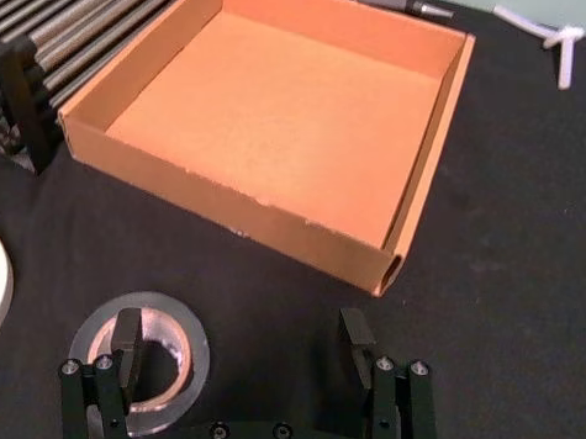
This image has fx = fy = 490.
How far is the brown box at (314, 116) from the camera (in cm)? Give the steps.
Real size ~ 20.2 cm
Opposite edges: (137, 37), (434, 170)
Size in pixels = sqrt((434 - 137)**2 + (170 - 37)**2) = 325 px
Distance = focal length * real size / size in pixels = 490 * 20.2 / 325 = 30.5 cm
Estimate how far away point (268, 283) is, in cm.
25.4
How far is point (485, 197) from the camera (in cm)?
29.2
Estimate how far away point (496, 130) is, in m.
0.331
